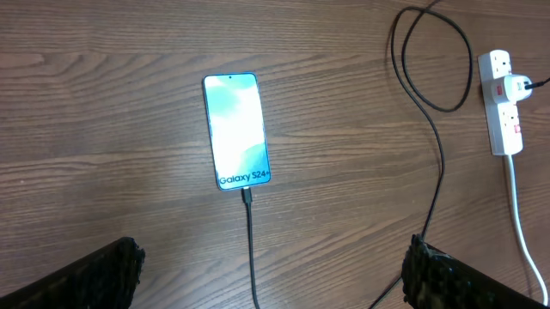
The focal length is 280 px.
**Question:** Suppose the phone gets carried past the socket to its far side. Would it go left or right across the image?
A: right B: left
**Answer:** A: right

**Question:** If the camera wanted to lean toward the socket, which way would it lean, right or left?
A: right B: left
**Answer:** A: right

